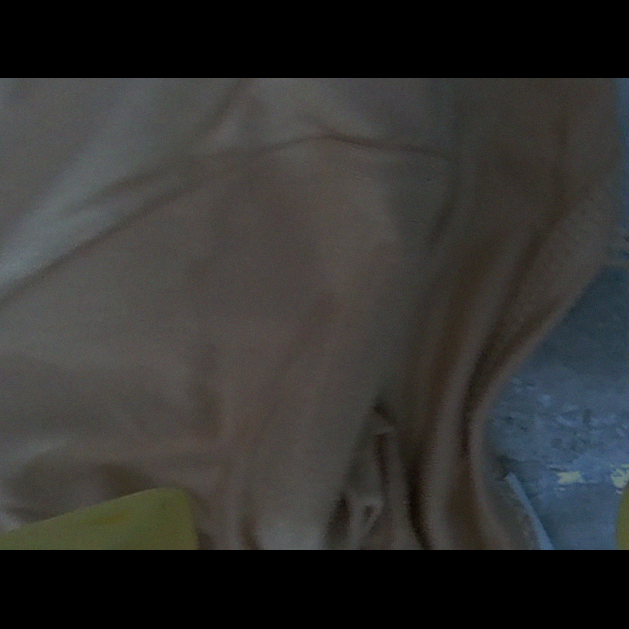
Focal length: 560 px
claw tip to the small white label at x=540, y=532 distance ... 6.5cm
